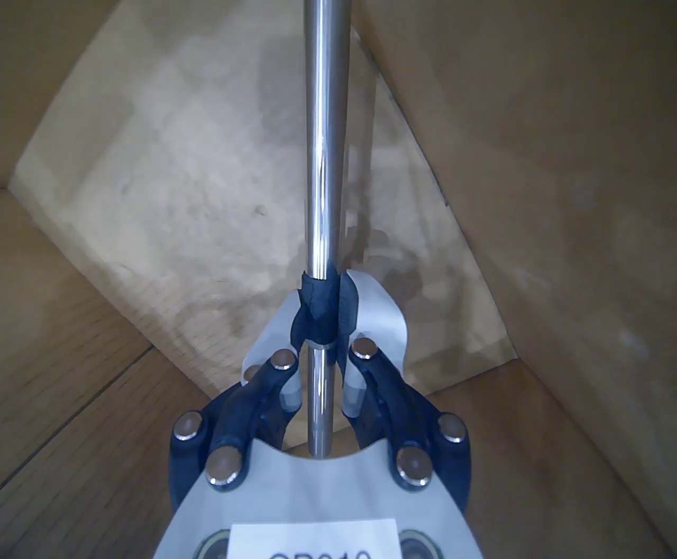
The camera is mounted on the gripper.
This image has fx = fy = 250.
**I'd like the distance from the camera to the point at (x=199, y=510). [centimeters] No need to be exact.**
6 cm

**Need depth of the point at (x=211, y=557) from the camera. [centimeters] No need to be exact.**
5 cm

**So how far is the point at (x=211, y=557) from the point at (x=199, y=510), in centimeters? No need to be exact.**
1 cm

**So how far away from us is the point at (x=213, y=467) in this picture, in centimeters? No need to be exact.**
6 cm

**How far from the camera would you say the point at (x=212, y=461) is, in centimeters? No need to be exact.**
7 cm

